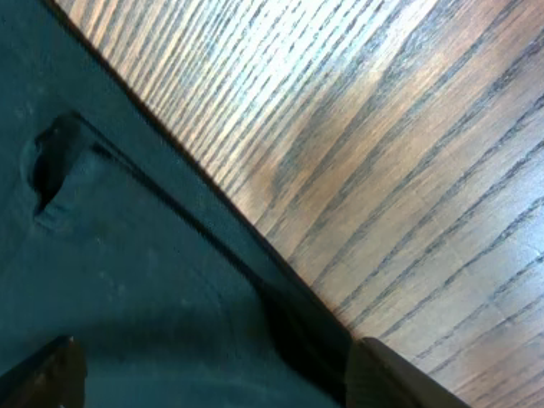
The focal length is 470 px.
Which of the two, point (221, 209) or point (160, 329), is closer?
point (221, 209)

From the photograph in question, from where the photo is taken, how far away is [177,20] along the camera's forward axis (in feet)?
0.458

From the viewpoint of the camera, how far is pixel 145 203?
168 millimetres

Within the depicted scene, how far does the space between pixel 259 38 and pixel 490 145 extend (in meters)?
0.070

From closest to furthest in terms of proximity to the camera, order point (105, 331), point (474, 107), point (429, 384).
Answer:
point (429, 384)
point (474, 107)
point (105, 331)

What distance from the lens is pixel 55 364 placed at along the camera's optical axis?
7.9 cm

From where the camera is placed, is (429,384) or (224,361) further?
(224,361)

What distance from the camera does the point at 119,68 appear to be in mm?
151

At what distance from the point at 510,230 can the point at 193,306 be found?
11.1 centimetres

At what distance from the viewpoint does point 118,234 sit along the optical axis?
178 mm

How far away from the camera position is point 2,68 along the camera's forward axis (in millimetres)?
162

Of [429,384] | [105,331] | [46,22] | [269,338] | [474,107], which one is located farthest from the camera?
[105,331]

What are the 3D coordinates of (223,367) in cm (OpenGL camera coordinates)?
(-2.0, -6.5, -18.6)

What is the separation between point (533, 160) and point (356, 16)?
0.198 feet

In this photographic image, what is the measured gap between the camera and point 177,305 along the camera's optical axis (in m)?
0.183

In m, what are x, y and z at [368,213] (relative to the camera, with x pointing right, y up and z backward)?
(0.029, -0.003, -0.149)

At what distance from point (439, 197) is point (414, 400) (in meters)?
0.082

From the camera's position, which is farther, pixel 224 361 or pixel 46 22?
pixel 224 361

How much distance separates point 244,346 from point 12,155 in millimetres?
120

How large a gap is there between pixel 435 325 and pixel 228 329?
0.238 feet

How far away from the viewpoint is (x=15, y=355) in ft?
0.744

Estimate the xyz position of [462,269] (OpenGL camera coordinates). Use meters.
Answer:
(0.057, -0.020, -0.149)

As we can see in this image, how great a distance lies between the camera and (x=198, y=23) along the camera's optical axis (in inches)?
5.45
